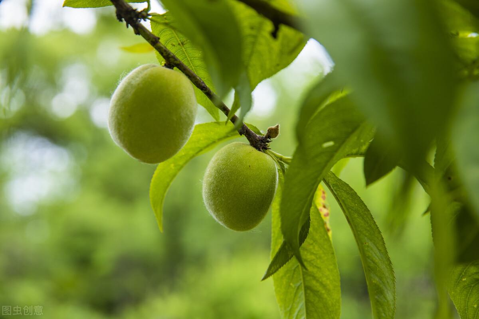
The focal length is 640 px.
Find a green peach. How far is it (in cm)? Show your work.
Pixel: (152, 113)
Edge pixels: (139, 160), (165, 67)
Apparent span = √((165 - 139)² + (160 - 67)²) = 97 px
True span ≈ 4.2 cm
Depth = focal length · true span / apparent span = 640 · 4.2 / 97 = 27.7 cm
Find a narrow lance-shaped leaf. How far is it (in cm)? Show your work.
Pixel: (320, 160)
Edge pixels: (282, 233), (350, 99)
Apparent span = √((350 - 282)² + (233 - 99)²) = 150 px
True span ≈ 6.0 cm
Depth = focal length · true span / apparent span = 640 · 6.0 / 150 = 25.6 cm
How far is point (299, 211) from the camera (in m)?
0.252
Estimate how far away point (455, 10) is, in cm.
22.6
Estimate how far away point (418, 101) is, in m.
0.149
